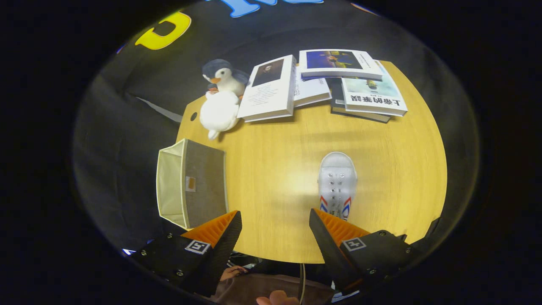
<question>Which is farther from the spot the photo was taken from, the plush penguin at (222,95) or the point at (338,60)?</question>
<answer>the plush penguin at (222,95)</answer>
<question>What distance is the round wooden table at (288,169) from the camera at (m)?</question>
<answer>0.356 m</answer>
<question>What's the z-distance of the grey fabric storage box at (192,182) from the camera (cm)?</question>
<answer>29.9 cm</answer>
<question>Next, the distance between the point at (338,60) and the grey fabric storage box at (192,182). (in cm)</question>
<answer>54.3 cm</answer>
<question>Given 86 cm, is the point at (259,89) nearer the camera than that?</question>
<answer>yes</answer>
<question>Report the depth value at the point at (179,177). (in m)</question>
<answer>0.419 m</answer>
